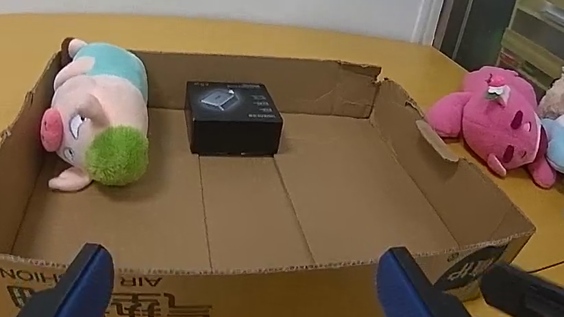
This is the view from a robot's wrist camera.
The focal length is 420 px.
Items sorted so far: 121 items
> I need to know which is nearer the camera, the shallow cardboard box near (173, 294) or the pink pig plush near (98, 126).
The shallow cardboard box
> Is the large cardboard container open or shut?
The large cardboard container is open at the top.
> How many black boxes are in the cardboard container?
Just one.
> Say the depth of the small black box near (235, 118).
About 45.3cm
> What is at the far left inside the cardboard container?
It is a pink plush toy with a green tuft and a light blue outfit.
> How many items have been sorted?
So far, 121 items have been sorted.
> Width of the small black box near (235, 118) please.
About 10.4cm
